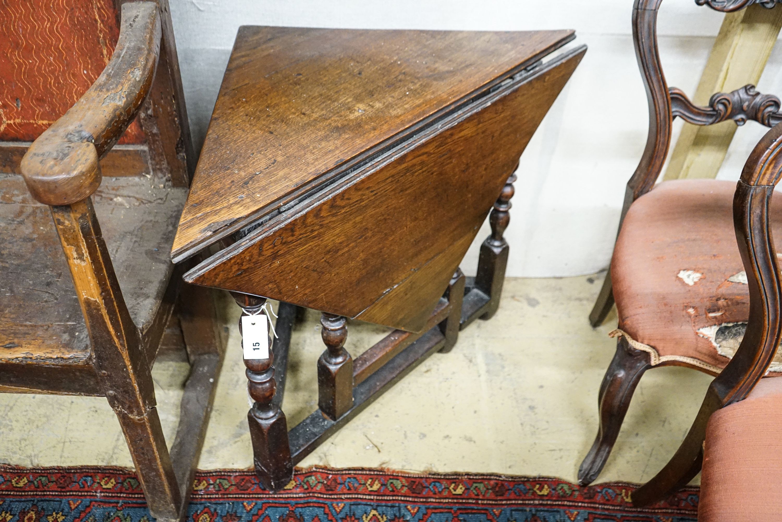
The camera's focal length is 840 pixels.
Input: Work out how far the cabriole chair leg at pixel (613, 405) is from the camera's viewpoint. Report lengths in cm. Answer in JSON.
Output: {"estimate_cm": 171.3}
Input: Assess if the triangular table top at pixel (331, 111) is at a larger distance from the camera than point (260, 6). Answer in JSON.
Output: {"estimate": false}
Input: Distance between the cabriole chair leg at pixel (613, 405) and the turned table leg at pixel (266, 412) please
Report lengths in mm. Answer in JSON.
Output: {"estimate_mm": 705}
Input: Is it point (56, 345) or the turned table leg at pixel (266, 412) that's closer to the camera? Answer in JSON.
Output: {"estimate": "point (56, 345)"}
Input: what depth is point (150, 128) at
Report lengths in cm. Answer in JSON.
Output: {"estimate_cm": 168.5}
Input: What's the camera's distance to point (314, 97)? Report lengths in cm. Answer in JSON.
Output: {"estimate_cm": 157.5}
